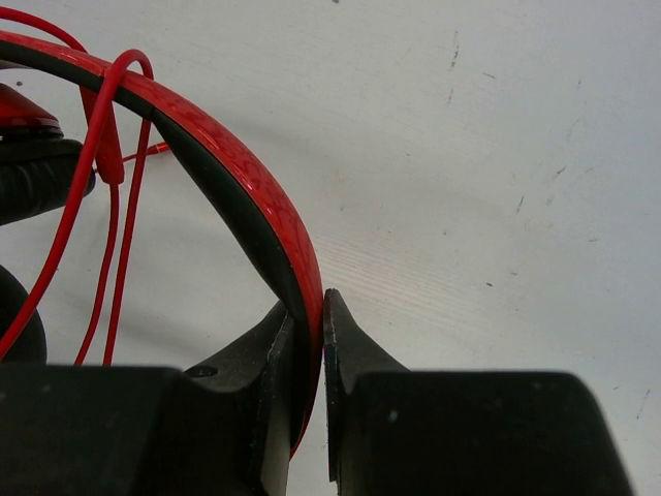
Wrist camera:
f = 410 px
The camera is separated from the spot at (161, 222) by 0.313m.
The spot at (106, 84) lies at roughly 0.102m from the camera.
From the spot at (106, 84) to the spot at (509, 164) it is 0.300m.
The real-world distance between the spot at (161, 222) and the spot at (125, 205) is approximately 0.032m.
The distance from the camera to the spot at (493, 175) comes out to 0.322m.
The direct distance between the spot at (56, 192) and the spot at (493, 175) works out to 0.295m.
